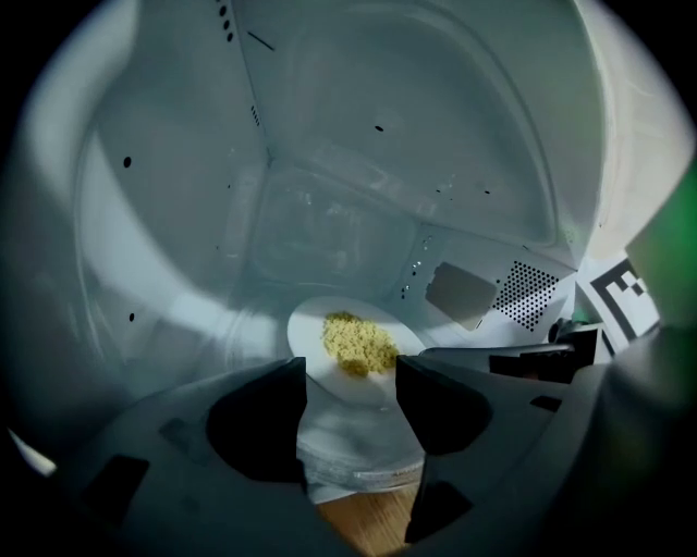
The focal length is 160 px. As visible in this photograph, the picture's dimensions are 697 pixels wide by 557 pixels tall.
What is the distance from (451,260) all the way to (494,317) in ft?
0.34

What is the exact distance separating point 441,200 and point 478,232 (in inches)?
2.70

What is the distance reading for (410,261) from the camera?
0.996ft

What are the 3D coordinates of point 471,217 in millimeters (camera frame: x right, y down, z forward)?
(152, -78, 174)

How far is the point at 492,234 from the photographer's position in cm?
16.6

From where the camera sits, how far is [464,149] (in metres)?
0.09

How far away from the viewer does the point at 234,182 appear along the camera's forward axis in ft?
0.41

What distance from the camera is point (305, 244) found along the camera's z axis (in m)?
0.23

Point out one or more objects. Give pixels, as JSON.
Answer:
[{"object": "glass turntable", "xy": [358, 462]}, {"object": "white plate", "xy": [326, 374]}]

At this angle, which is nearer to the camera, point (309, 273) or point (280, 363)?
point (280, 363)

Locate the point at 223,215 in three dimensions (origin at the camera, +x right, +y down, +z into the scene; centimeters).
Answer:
(-12.3, -6.1, 13.1)

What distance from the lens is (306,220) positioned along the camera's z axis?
220mm

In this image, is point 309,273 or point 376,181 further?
point 309,273

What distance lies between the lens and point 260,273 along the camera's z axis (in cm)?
22.3

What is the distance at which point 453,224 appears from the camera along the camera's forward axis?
218 millimetres

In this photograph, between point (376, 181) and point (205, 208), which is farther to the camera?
point (376, 181)

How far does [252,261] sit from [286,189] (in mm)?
109

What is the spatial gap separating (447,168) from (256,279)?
263 millimetres
